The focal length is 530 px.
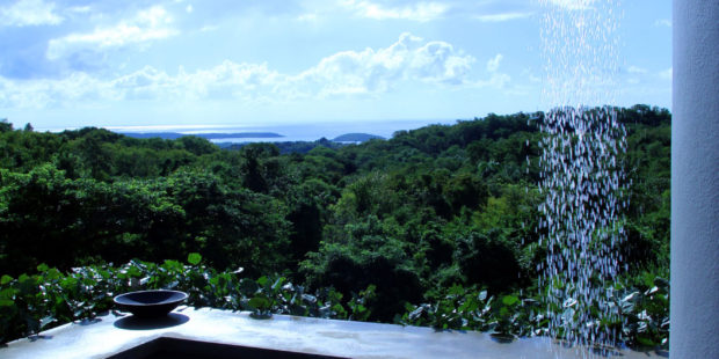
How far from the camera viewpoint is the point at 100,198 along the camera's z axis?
1057cm

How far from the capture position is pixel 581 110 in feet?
13.9

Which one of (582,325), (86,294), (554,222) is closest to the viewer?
(582,325)

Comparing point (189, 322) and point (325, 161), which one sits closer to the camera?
point (189, 322)

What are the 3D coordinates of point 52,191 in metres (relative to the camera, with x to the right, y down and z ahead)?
(-5.76, 0.23, 9.99)

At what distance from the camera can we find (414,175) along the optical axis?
29.3 m

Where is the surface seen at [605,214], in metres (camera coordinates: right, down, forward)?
(6.01, 0.86, 12.98)

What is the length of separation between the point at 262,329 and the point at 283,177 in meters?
22.0

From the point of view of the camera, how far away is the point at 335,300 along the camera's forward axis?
3326 mm

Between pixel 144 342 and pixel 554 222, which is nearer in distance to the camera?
pixel 144 342

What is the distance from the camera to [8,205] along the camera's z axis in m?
9.66

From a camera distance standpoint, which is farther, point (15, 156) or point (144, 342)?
point (15, 156)

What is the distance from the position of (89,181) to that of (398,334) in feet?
32.4

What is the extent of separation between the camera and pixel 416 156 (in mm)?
42812

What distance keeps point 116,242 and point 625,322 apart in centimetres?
992

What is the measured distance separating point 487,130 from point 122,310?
4084cm

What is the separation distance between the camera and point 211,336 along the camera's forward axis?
2.63 meters

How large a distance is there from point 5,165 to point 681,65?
21194 mm

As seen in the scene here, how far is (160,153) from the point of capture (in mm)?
36875

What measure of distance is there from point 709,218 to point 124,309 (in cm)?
278

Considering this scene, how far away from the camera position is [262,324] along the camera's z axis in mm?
2816

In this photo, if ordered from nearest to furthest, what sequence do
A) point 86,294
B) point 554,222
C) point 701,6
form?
point 701,6 → point 86,294 → point 554,222

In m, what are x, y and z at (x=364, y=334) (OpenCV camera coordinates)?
(0.03, 0.77, 2.64)
